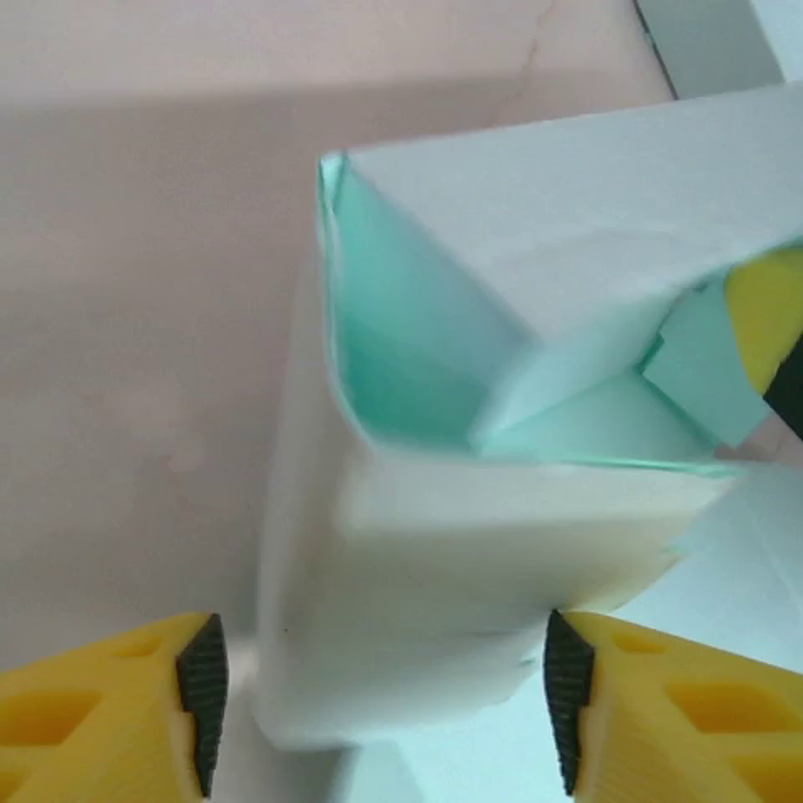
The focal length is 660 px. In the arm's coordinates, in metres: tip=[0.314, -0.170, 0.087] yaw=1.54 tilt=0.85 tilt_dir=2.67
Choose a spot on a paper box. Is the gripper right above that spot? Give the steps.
Paper box: pixel (484, 469)
Where the gripper would land: (255, 628)
Error right in the image ≈ -0.003 m
Error up in the image ≈ 0.020 m
Image right, in the arm's axes = (cos(yaw), sin(yaw)) = (cos(1.54), sin(1.54)) = (0.031, 1.000)
Image up, in the arm's axes = (-sin(yaw), cos(yaw)) = (-1.000, 0.031)
Move = error right · image right + error up · image up = -0.003 · (0.031, 1.000) + 0.020 · (-1.000, 0.031) = (-0.020, -0.002) m
Target = tip + move = (0.314, -0.170) + (-0.020, -0.002) = (0.294, -0.172) m
Distance to move = √((-0.020)² + (-0.002)²) = 0.02010 m
Lined up (within 0.02 m)? 0.02010 ≥ 0.02, so no
